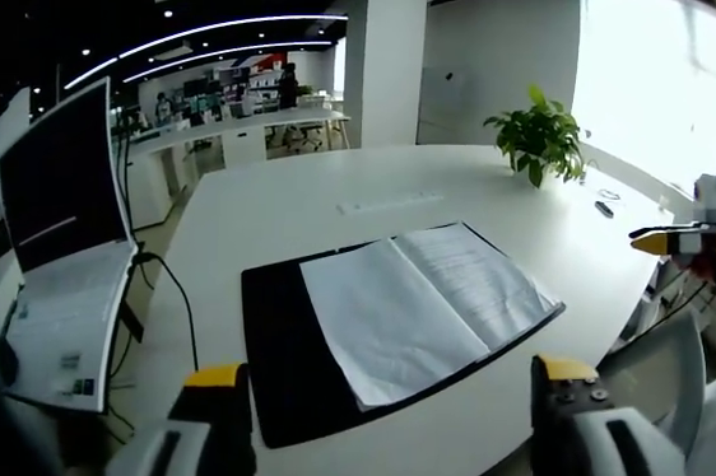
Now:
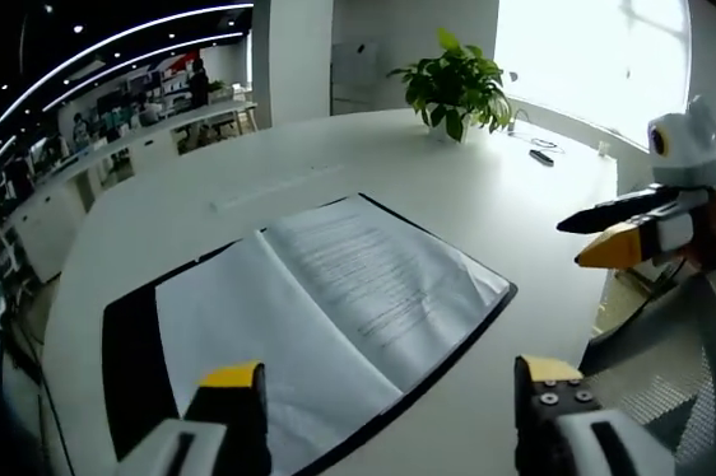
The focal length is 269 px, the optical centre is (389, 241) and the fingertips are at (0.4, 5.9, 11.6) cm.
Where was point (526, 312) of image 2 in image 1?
[568, 323]
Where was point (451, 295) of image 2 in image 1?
[523, 301]
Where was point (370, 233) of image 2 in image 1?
[472, 253]
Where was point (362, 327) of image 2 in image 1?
[469, 310]
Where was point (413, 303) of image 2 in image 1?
[500, 302]
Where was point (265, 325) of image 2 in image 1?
[404, 301]
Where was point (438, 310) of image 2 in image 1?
[514, 308]
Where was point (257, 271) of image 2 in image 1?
[394, 266]
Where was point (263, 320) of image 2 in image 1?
[402, 298]
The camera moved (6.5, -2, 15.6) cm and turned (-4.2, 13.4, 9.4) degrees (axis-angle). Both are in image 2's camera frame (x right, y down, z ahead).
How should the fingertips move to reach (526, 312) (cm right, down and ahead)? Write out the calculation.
In image 1: (568, 323)
Lens distortion: too large to triangulate
Depth ≈ 27.4 cm
Right of the camera ≈ 15.9 cm
Down from the camera ≈ 8.2 cm
From the fingertips = (right, down, depth) - fingertips = (15.9, 8.2, 27.4) - (0.4, 5.9, 11.6) = (15.5, 2.3, 15.8) cm
Between the fingers? no
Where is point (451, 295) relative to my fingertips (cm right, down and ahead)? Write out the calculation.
In image 1: (523, 301)
Lens distortion: too large to triangulate
Depth ≈ 27.8 cm
Right of the camera ≈ 6.7 cm
Down from the camera ≈ 5.8 cm
From the fingertips = (right, down, depth) - fingertips = (6.7, 5.8, 27.8) - (0.4, 5.9, 11.6) = (6.3, -0.1, 16.2) cm
Between the fingers? no
